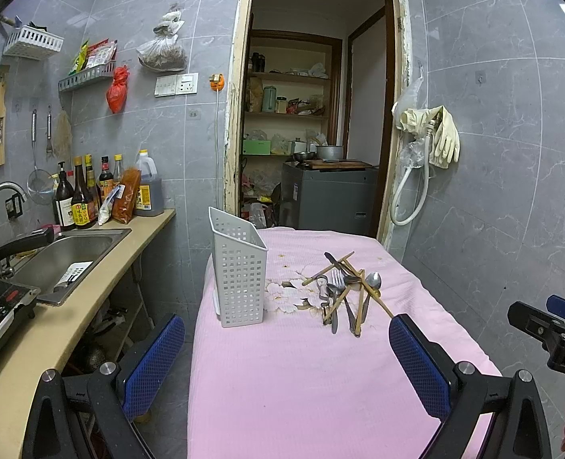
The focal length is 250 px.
[request] The surface at 416,311 closer than the surface at 464,173? Return a boolean.
[reply] true
[request] Say which is nearer to the lens: the surface at 160,134 or the surface at 313,257. Answer in a sentence.
[reply] Of the two, the surface at 160,134 and the surface at 313,257, the one nearest the camera is the surface at 313,257.
[request] Quick one: the surface at 255,143 or the surface at 454,293, which is farther out from the camera? Answer in a sentence.
[reply] In terms of distance to the camera, between the surface at 454,293 and the surface at 255,143 the larger belongs to the surface at 255,143.
[request] Could you estimate how far the surface at 311,415 is from the camera? Answer in a sentence.
[reply] The surface at 311,415 has a depth from the camera of 22.8 cm.
